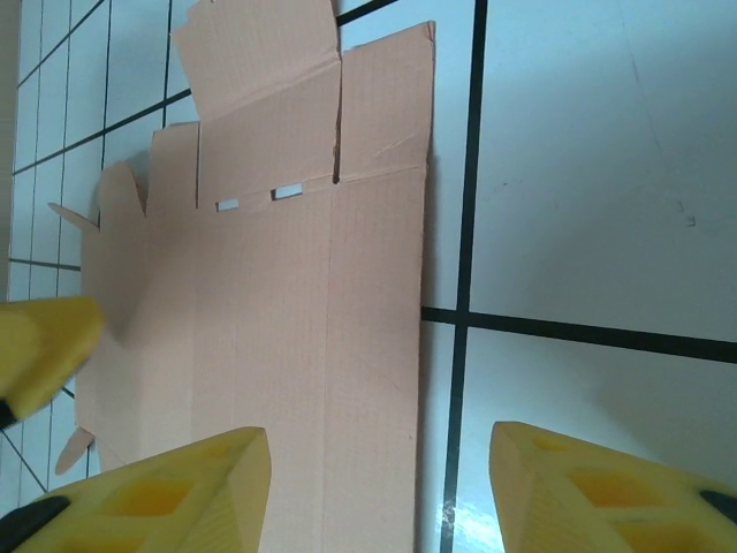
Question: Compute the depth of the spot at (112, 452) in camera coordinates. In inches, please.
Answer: Approx. 11.6in

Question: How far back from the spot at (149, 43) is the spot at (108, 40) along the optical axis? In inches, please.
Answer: Approx. 1.9in

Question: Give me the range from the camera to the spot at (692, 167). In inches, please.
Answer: Approx. 3.6in

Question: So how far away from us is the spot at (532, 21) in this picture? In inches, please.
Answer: Approx. 4.5in

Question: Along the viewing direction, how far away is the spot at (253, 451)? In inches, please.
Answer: Approx. 3.3in

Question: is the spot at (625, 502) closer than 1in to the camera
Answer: No

